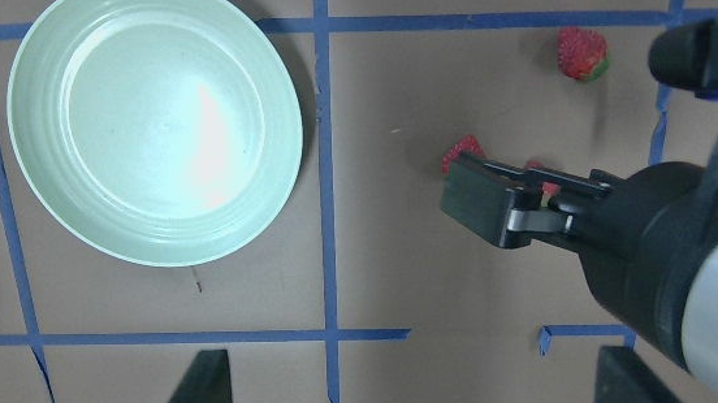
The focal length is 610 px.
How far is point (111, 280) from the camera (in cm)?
46.7
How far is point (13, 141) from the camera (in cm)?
40.5
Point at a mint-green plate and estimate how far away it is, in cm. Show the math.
Location: (154, 109)
Endpoints: (8, 120), (299, 120)
Size in the image = 299 − 8 = 291 px
Actual size ≈ 19.4 cm
Depth = focal length × actual size ÷ size in the image = 610 × 19.4 ÷ 291 = 40.7 cm
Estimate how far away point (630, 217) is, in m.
0.25
